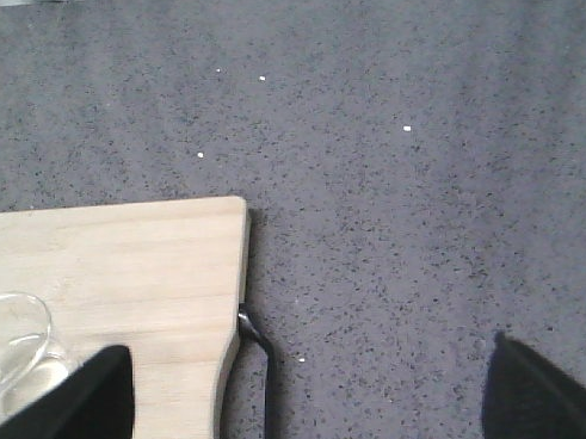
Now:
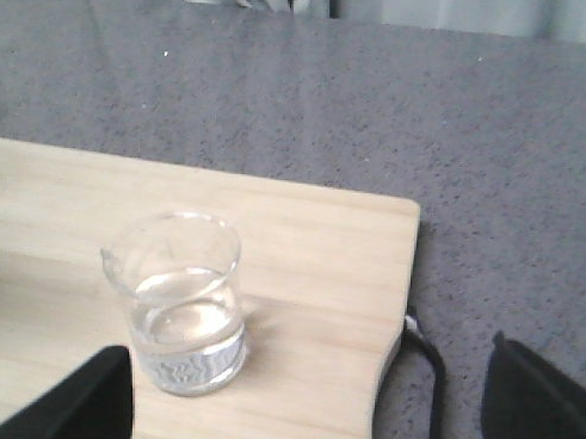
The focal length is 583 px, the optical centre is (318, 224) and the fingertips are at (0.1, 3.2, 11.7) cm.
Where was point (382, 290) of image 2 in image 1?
[216, 297]
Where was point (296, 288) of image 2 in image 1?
[138, 315]
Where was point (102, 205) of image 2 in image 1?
out of view
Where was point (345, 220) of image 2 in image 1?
[178, 232]
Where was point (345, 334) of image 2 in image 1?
[184, 349]
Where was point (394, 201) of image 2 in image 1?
[222, 200]
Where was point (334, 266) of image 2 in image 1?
[171, 284]
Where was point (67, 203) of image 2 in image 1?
out of view
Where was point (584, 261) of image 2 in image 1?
[394, 215]
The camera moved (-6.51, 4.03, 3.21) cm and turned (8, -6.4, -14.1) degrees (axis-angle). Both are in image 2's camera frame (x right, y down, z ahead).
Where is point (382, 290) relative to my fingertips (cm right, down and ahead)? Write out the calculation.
Same point in image 1: (216, 297)
Lens distortion: small
Corrected for the turn = (216, 297) rotated by (-8, 6.4, 14.1) degrees = (255, 360)
Shift in x = 255 - 382 = -127 px
Pixels from centre = 255 - 318 = -63 px
Depth = (focal length * move right - pixels from centre * move ahead) / shift = (583 * (-6.51) - (-63) * 3.21) / (-127) = (-3795.33 - (-202.23)) / (-127) = -3593.1 / (-127) = 28.3 cm
Right of the camera = (x - centre x) * depth / focal length = (382 - 318) * 28.3 / 583 = 3.1 cm
Down from the camera = (y - centre y) * depth / focal length = (290 - 224) * 28.3 / 583 = 3.2 cm
From the fingertips = (right, down, depth) - fingertips = (3.1, 3.2, 28.3) - (0.1, 3.2, 11.7) = (3.0, 0.0, 16.6) cm
Would closing now pinch that exact spot? no
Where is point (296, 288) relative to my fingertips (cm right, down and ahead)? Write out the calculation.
Same point in image 1: (138, 315)
Lens distortion: small
Corrected for the turn = (138, 315) rotated by (-8, 6.4, 14.1) degrees = (177, 357)
Shift in x = 177 - 296 = -119 px
Pixels from centre = 177 - 318 = -141 px
Depth = (focal length * move right - pixels from centre * move ahead) / shift = (583 * (-6.51) - (-141) * 3.21) / (-119) = (-3795.33 - (-452.61)) / (-119) = -3342.72 / (-119) = 28.1 cm
Right of the camera = (x - centre x) * depth / focal length = (296 - 318) * 28.1 / 583 = -1.1 cm
Down from the camera = (y - centre y) * depth / focal length = (288 - 224) * 28.1 / 583 = 3.1 cm
From the fingertips = (right, down, depth) - fingertips = (-1.1, 3.1, 28.1) - (0.1, 3.2, 11.7) = (-1.2, -0.1, 16.4) cm
Would closing now pinch that exact spot? no
